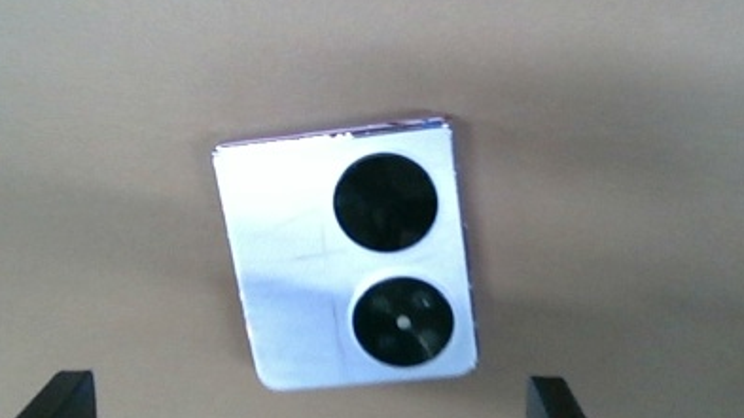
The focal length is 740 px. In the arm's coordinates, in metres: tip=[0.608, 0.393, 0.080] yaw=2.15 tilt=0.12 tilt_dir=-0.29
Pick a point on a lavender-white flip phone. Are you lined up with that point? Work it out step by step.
Lavender-white flip phone: at (345, 252)
Where the gripper would land: (351, 270)
Offset right in the image ~ -0.001 m
Offset up in the image ~ 0.007 m
Image right, in the arm's axes = (cos(yaw), sin(yaw)) = (cos(2.15), sin(2.15)) = (-0.547, 0.837)
Image up, in the arm's axes = (-sin(yaw), cos(yaw)) = (-0.837, -0.547)
Move = offset right * image right + offset up * image up = -0.001 * (-0.547, 0.837) + 0.007 * (-0.837, -0.547) = (-0.005, -0.005) m
Target = tip + move = (0.608, 0.393) + (-0.005, -0.005) = (0.603, 0.388) m
Length of the move = sqrt((-0.005)**2 + (-0.005)**2) = 0.007 m
Lined up (within 0.02 m)? 0.007 < 0.02, so yes
